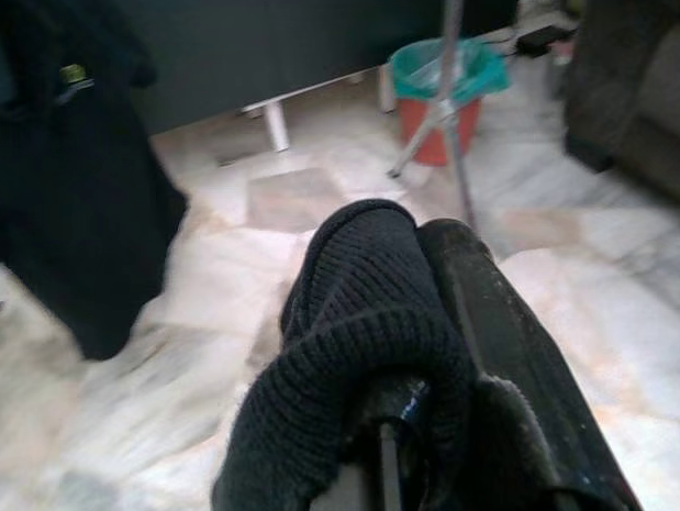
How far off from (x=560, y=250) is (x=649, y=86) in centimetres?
36.9

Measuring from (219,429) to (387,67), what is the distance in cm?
106.9

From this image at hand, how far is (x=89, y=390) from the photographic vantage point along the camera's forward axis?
884 millimetres

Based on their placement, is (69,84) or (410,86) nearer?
(69,84)

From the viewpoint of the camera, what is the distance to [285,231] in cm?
112.8

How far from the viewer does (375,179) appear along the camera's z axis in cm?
123.2

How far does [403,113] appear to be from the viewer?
117.7 cm

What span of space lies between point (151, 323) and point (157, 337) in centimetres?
4.6

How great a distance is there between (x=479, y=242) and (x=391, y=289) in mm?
28

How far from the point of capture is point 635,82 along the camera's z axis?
0.941 meters

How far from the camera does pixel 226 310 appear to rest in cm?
98.0

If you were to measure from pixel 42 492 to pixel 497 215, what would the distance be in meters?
1.080

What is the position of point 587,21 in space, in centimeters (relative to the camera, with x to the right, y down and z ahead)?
(55.7, -52.7, 99.8)

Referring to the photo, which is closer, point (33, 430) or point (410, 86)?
point (33, 430)

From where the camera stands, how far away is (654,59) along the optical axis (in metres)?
0.877

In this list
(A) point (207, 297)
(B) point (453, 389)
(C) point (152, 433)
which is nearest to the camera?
(B) point (453, 389)

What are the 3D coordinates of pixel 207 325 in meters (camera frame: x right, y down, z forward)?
(-0.283, 0.150, 0.958)

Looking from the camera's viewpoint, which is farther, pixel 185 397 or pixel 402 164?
pixel 402 164

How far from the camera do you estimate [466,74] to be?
1.146m

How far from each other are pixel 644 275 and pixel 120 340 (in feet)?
3.535

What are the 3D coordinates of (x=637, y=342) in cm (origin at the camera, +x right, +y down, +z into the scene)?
(57.0, 16.6, 85.2)

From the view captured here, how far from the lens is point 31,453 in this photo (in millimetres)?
819

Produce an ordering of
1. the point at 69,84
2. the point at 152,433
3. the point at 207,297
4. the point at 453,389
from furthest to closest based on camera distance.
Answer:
the point at 207,297
the point at 152,433
the point at 69,84
the point at 453,389
